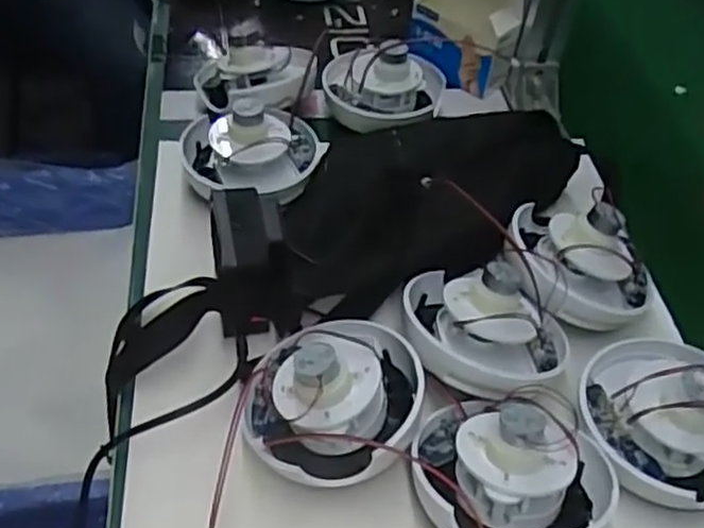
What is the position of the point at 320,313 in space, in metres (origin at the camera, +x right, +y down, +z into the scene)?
(-0.022, 0.034, 0.515)

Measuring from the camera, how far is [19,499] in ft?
1.888

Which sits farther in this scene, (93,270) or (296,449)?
(93,270)

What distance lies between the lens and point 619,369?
0.481 meters

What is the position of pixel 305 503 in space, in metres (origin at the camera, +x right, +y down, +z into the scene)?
(-0.027, 0.135, 0.421)

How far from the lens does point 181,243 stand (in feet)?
2.235

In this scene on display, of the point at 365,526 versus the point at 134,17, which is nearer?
the point at 365,526

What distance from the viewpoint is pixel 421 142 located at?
59.5 cm

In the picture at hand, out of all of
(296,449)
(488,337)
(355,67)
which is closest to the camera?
(296,449)

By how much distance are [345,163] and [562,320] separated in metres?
0.223

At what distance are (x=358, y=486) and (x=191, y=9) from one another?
0.574m

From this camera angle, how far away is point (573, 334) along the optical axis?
20.43 inches

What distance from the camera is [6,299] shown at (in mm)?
989

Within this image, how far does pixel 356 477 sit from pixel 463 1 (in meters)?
0.470

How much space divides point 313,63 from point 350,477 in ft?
1.222

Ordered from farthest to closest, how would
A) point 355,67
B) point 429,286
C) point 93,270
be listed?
point 93,270 → point 355,67 → point 429,286

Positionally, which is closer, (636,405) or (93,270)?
(636,405)

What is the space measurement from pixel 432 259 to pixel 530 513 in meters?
0.179

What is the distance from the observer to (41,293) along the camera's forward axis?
989 millimetres

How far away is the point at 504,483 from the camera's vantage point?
0.385m

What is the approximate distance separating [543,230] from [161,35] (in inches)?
16.48

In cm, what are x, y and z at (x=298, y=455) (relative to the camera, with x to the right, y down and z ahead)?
(-3.0, 10.6, 41.3)

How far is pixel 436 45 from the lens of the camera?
0.694m
